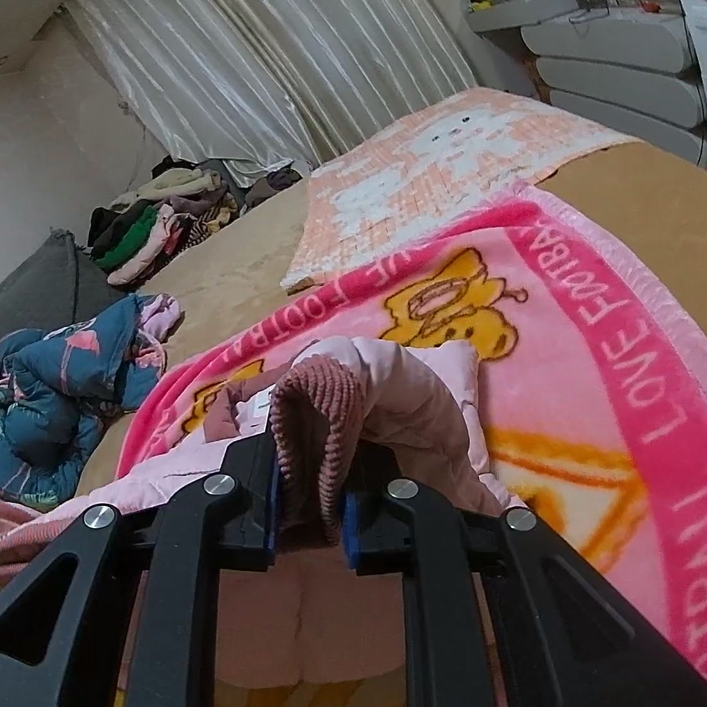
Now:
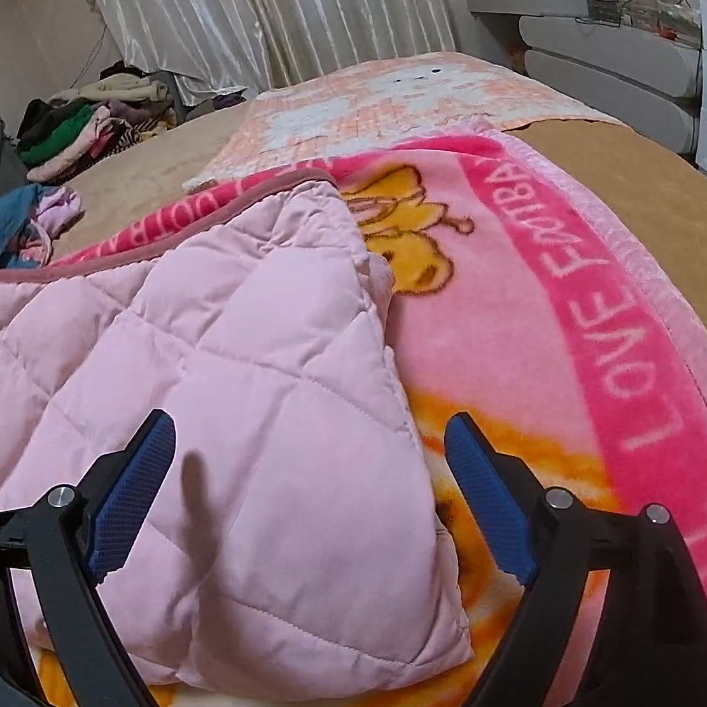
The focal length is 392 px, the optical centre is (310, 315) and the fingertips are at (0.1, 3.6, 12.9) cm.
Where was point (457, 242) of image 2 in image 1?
[517, 310]
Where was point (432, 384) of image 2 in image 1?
[511, 422]
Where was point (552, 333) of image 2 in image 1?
[589, 370]
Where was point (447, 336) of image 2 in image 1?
[518, 387]
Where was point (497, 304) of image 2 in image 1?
[550, 355]
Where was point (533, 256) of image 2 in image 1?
[573, 311]
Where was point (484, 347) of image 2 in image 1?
[543, 390]
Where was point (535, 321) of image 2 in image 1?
[578, 362]
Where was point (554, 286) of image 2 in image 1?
[590, 332]
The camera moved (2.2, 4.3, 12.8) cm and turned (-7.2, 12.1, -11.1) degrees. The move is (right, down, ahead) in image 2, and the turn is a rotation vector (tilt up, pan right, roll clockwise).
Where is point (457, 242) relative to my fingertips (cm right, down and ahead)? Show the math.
In image 1: (517, 310)
Lens distortion: too large to triangulate
Estimated depth ≈ 32.7 cm
Right of the camera ≈ 13.1 cm
Down from the camera ≈ -6.5 cm
From the fingertips = (right, down, depth) - fingertips = (13.1, -6.5, 32.7) - (0.1, 3.6, 12.9) = (13.0, -10.1, 19.8) cm
Between the fingers? no
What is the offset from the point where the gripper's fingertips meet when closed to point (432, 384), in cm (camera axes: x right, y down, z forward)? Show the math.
In image 1: (511, 422)
Lens distortion: too large to triangulate
Estimated depth ≈ 23.8 cm
Right of the camera ≈ 7.7 cm
Down from the camera ≈ 4.4 cm
From the fingertips = (right, down, depth) - fingertips = (7.7, 4.4, 23.8) - (0.1, 3.6, 12.9) = (7.6, 0.8, 10.9) cm
Between the fingers? no
